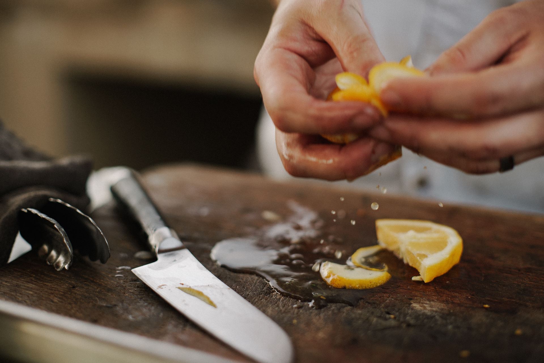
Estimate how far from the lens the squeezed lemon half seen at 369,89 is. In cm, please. About 34 centimetres
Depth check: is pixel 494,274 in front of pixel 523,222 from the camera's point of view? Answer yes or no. Yes
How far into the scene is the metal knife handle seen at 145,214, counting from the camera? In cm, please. About 44 centimetres
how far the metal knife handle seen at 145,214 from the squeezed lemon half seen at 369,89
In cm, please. About 20 centimetres
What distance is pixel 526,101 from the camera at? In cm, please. About 32 centimetres
